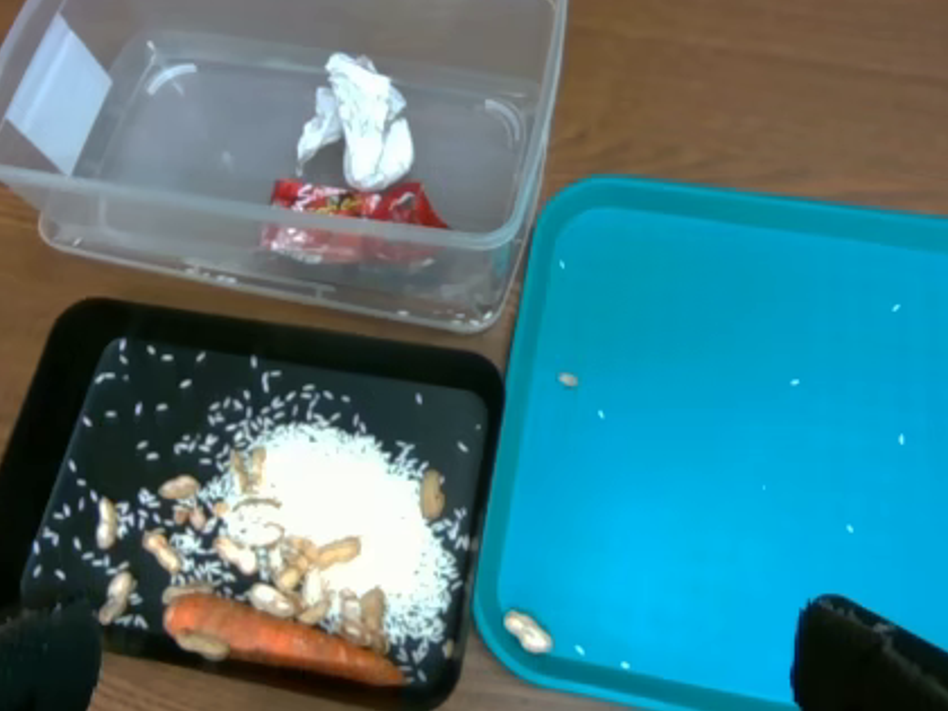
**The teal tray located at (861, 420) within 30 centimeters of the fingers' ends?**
no

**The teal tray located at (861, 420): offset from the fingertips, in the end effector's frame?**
right by 23.2 centimeters / down by 13.6 centimeters / forward by 28.5 centimeters

